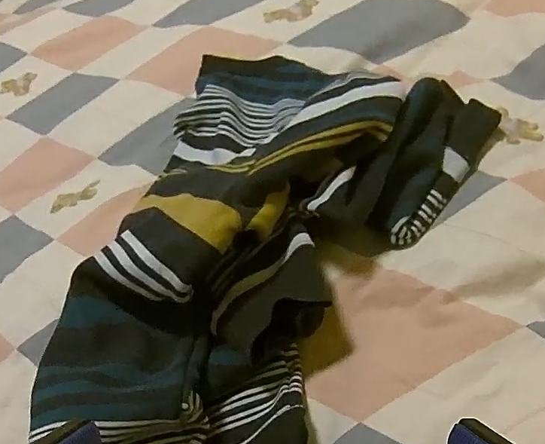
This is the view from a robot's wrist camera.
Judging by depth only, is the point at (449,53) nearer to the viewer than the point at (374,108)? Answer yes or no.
no
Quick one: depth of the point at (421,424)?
0.351 metres
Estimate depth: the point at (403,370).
0.383 metres
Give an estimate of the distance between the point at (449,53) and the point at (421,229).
0.249 metres
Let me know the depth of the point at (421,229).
0.448 metres
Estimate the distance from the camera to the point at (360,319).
0.422 metres
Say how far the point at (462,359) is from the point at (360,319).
0.085 metres
